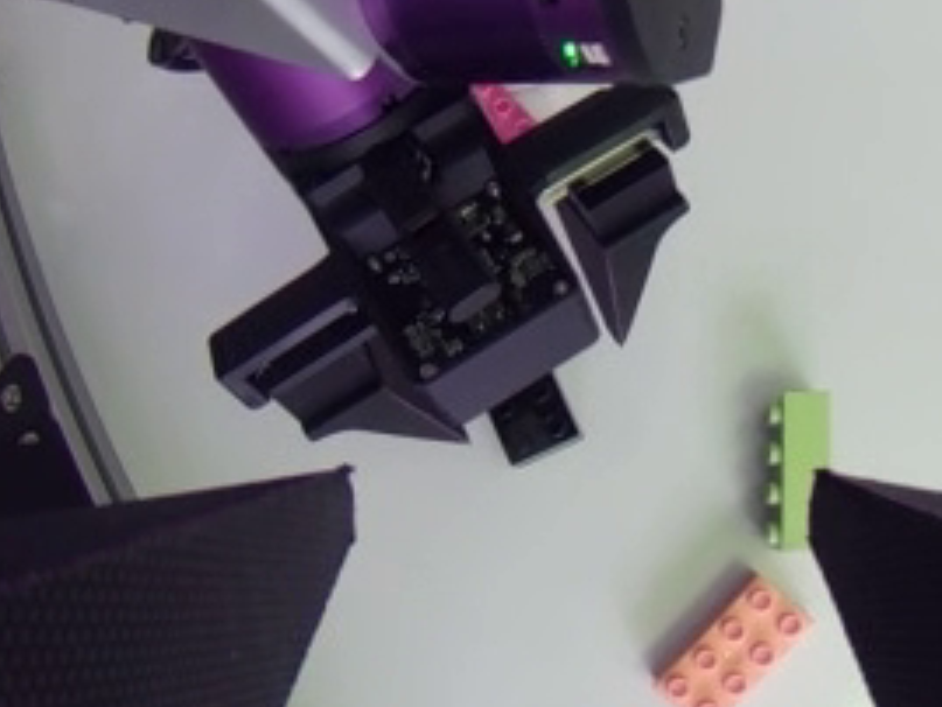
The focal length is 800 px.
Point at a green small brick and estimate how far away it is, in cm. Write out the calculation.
Position in the image: (807, 407)
Opposite edges: (795, 548), (801, 394)
Size in the image = √((801 - 795)² + (548 - 394)²) = 154 px
Physical size ≈ 6.0 cm
Distance from the camera = focal length × physical size / size in the image = 800 × 6.0 / 154 = 31.2 cm
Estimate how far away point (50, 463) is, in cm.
31.0
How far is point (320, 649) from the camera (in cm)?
32.1
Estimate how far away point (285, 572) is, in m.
0.09
